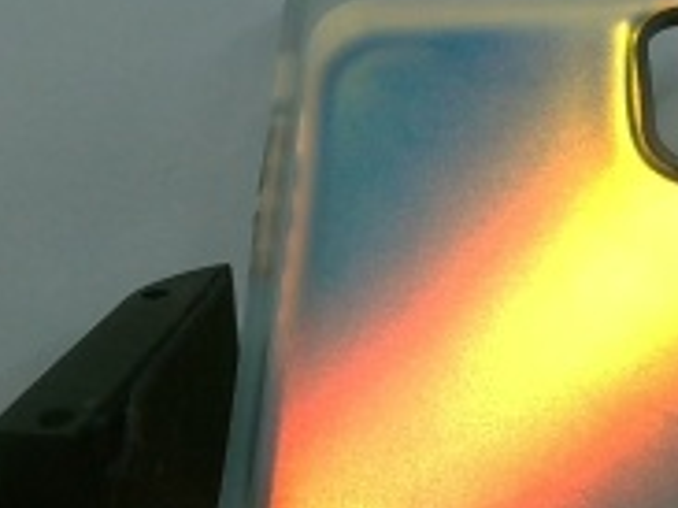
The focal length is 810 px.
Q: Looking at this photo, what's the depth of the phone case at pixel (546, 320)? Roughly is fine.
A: 82 mm
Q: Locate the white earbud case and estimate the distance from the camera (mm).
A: No white earbud case in this image
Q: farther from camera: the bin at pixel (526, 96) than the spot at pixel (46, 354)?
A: Not in this picture
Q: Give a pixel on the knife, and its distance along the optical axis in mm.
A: Not in frame
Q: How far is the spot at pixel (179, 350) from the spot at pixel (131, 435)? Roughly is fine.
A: 11 mm
